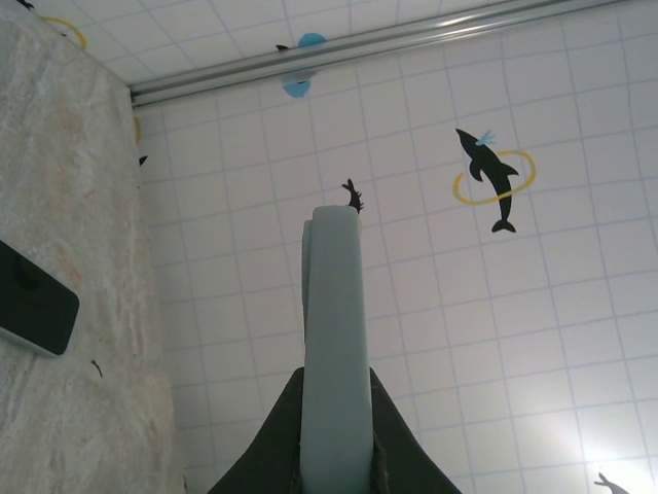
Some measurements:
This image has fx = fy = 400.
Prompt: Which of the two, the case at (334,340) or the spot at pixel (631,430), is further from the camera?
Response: The spot at pixel (631,430) is the farther one.

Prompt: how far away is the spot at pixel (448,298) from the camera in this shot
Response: Approximately 25.9 inches.

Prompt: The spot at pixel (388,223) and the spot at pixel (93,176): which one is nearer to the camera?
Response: Pretty sure it's the spot at pixel (93,176).

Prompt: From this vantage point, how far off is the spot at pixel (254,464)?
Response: About 2.2 inches.

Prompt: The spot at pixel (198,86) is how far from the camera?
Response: Depth: 26.7 inches.

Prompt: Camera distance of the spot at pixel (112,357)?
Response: 19.3 inches or so.

